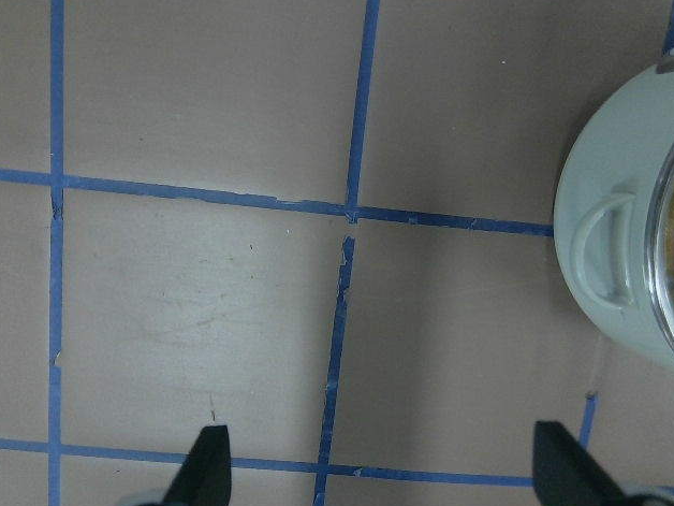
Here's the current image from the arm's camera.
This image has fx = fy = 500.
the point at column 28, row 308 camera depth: 41.9 centimeters.
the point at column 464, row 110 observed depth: 40.3 centimeters.
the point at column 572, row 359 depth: 44.5 centimeters.
